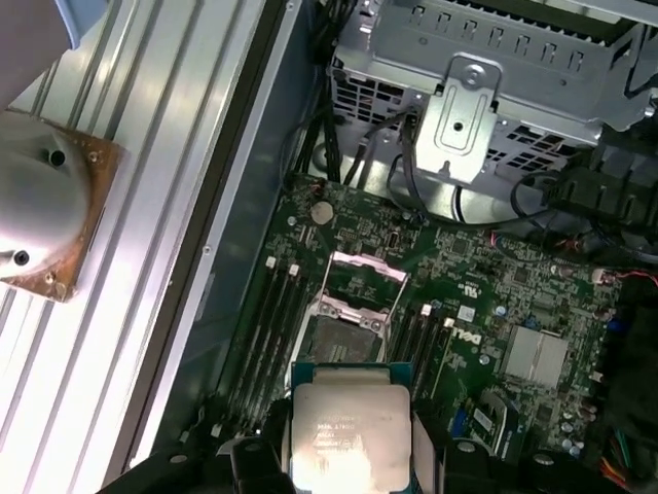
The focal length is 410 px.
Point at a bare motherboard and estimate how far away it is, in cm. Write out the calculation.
Pixel: (497, 321)
Endpoints: (247, 293), (588, 394)
Size in the image = sqrt((588 - 247)^2 + (394 - 293)^2) = 356 px
Real size ≈ 30.3 cm
Depth = focal length * real size / size in the image = 410 * 30.3 / 356 = 34.9 cm
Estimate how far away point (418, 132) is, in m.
0.281
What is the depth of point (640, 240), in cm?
34.2
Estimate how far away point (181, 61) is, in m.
0.399
